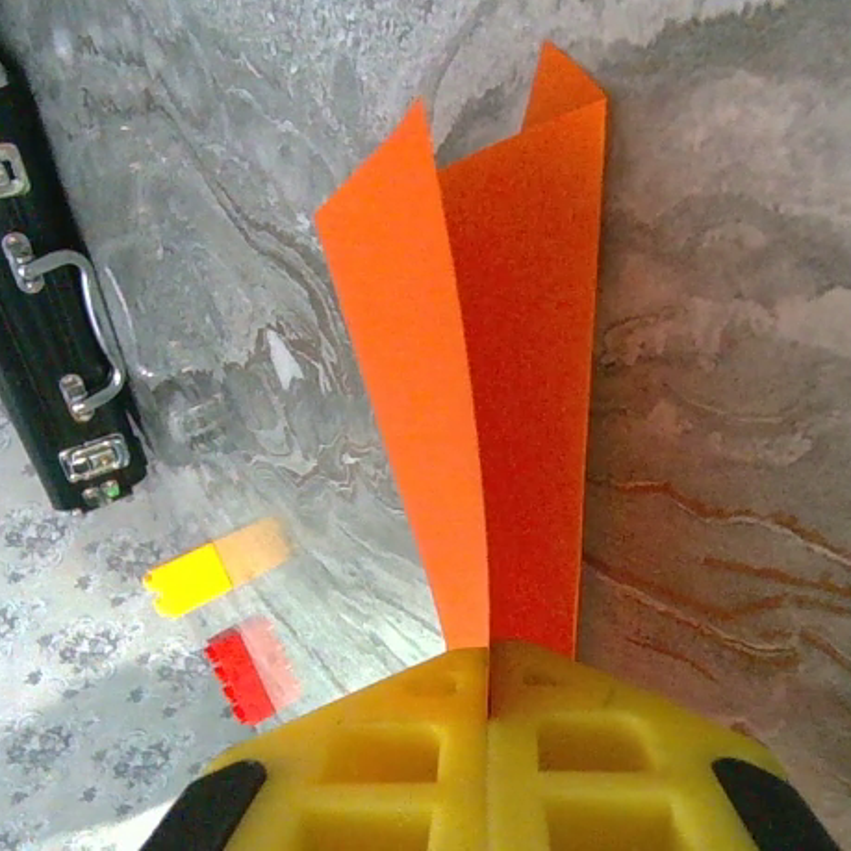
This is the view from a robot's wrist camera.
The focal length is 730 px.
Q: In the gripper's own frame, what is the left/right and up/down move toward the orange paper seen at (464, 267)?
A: 3 mm left, 47 mm up
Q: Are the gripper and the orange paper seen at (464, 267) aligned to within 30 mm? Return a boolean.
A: False
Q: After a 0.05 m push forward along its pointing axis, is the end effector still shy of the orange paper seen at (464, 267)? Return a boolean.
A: False
